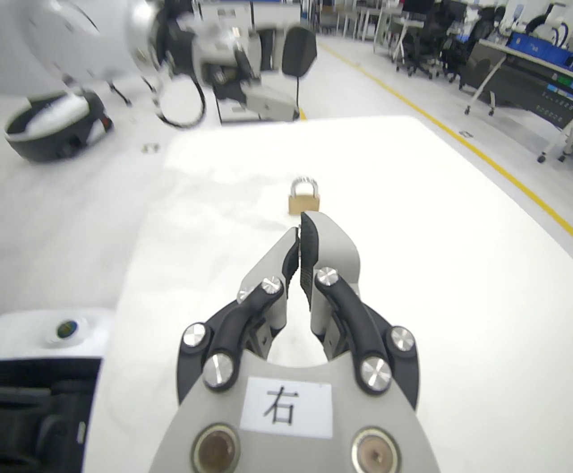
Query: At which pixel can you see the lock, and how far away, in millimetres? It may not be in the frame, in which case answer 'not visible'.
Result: (304,202), 303 mm
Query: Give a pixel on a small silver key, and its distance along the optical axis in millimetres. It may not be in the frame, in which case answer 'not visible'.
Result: not visible
